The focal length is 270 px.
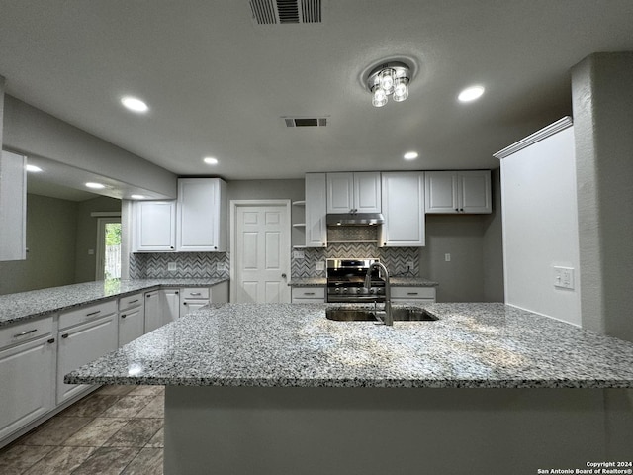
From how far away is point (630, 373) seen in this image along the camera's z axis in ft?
3.03

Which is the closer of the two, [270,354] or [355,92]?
[270,354]

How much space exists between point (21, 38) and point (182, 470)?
204 centimetres

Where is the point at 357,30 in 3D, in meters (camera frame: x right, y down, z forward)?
(0.18, -0.93, 1.22)

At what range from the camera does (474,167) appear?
3488 millimetres

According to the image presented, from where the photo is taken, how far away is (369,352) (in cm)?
111

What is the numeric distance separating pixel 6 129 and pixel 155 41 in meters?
1.30

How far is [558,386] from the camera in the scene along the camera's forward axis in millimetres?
875

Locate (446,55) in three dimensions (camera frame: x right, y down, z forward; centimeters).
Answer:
(66, -91, 138)

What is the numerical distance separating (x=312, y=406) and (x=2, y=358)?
2072 mm

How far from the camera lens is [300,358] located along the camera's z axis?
105 cm

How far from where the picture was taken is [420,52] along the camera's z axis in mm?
1365

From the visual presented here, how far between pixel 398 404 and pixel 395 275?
2.81 m

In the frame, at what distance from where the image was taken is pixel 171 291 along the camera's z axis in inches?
138

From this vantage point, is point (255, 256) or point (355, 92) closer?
point (355, 92)

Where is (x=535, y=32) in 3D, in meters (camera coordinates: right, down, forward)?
(0.99, -0.93, 1.24)

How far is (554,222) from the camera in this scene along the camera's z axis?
1.58 metres

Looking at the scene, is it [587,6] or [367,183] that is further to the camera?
[367,183]

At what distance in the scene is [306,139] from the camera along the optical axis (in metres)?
2.48

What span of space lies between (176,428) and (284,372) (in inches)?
24.0

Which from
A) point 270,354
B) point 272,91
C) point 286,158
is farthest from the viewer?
point 286,158

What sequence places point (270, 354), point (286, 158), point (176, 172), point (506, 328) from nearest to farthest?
point (270, 354) → point (506, 328) → point (286, 158) → point (176, 172)

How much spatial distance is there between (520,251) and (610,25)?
1206mm
